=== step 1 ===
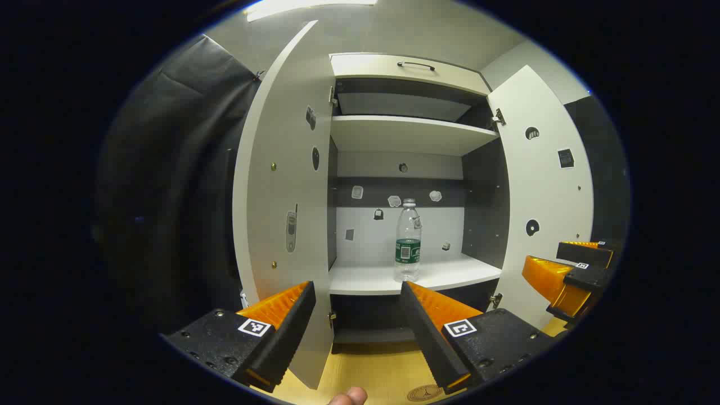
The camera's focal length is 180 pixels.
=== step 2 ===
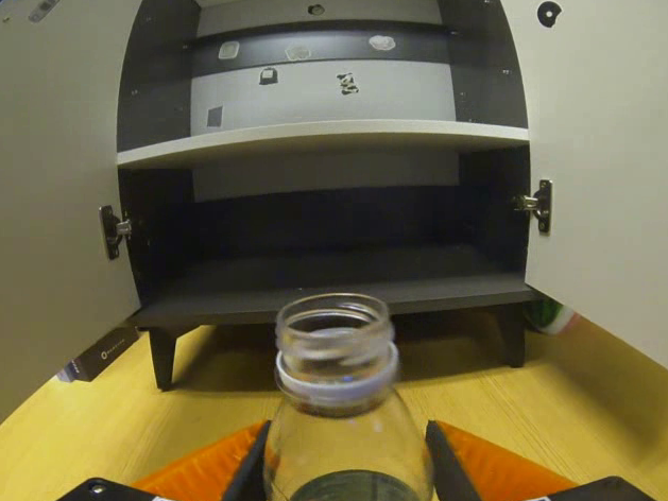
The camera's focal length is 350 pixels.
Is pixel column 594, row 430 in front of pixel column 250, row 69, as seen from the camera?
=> Yes
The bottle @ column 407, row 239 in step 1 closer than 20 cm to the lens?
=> No
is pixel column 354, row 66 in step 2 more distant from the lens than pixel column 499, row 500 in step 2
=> Yes
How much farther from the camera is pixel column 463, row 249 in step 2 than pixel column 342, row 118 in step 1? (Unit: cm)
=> 11.3 cm
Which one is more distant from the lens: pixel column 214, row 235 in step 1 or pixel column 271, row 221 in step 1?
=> Pixel column 214, row 235 in step 1
